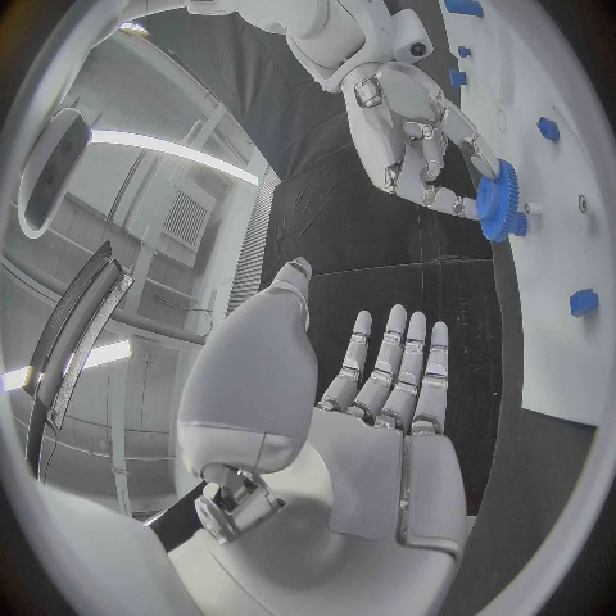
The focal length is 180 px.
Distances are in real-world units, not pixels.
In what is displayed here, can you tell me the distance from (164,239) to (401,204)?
222.9 cm

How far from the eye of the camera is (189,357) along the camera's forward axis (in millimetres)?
1760

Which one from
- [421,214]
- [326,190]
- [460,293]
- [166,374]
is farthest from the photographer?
[166,374]

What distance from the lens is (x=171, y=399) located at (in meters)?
1.734

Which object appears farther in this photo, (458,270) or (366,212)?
(366,212)

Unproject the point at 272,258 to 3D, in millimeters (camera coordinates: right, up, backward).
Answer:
(-293, 308, -1255)

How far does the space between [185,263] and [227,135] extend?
1602 millimetres

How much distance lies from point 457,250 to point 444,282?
122mm

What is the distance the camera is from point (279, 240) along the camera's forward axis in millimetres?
1255

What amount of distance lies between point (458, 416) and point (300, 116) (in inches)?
58.42

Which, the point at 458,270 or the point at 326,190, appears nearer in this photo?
the point at 458,270

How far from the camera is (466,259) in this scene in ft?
1.588

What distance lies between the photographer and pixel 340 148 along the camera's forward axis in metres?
1.019

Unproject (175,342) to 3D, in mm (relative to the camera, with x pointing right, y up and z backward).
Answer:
(-1556, -290, -1608)

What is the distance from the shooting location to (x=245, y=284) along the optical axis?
1432 millimetres

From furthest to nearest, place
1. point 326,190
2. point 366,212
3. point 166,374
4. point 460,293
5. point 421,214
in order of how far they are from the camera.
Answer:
point 166,374 → point 326,190 → point 366,212 → point 421,214 → point 460,293

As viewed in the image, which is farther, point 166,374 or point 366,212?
point 166,374

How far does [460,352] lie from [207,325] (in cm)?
213.8

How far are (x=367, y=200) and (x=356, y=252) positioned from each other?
244mm

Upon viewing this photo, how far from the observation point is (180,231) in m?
1.653

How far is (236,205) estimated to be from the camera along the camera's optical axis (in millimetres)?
2038

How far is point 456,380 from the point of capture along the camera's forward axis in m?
0.425

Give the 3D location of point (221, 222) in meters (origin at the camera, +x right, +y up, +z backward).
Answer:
(-1.261, 0.974, -2.114)
